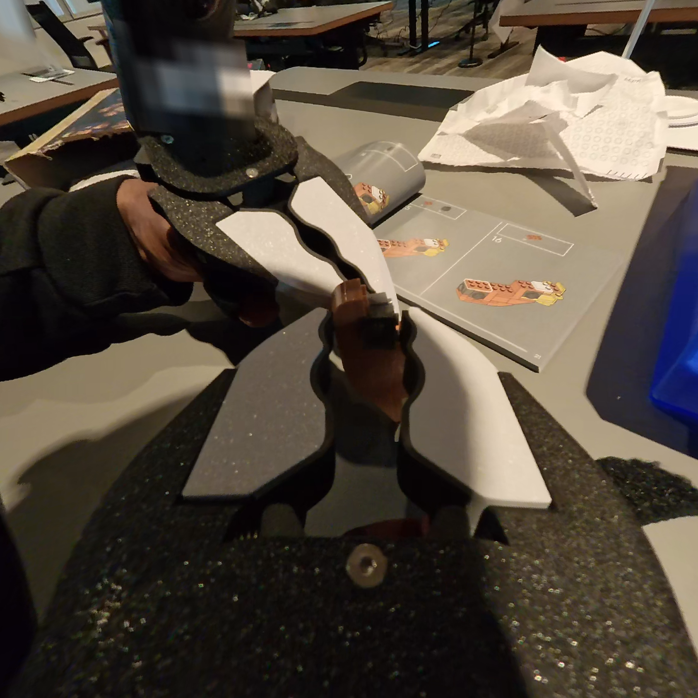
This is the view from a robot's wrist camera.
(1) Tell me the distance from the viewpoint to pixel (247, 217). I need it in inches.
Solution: 6.1 inches
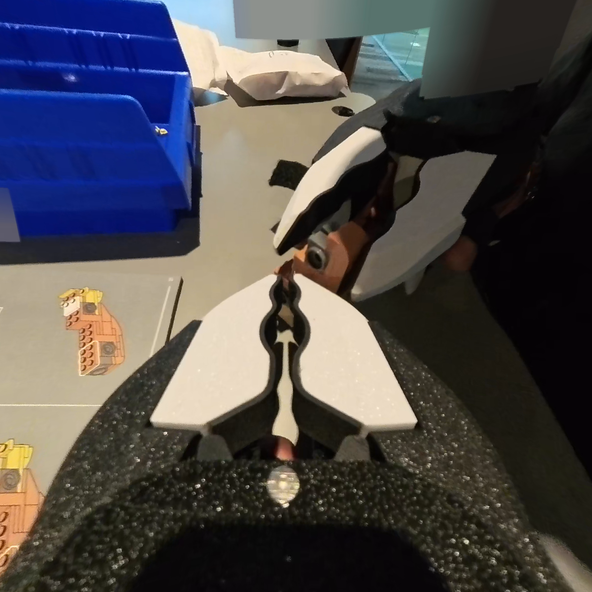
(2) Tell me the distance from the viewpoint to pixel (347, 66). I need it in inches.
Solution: 51.3 inches
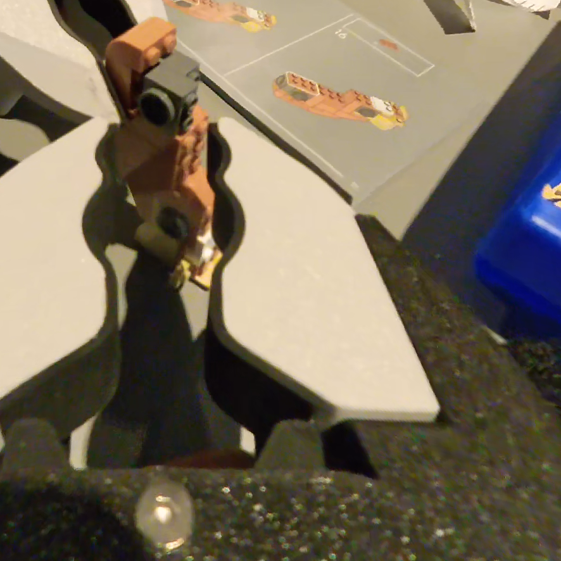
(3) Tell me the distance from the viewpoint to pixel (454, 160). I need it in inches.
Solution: 10.7 inches
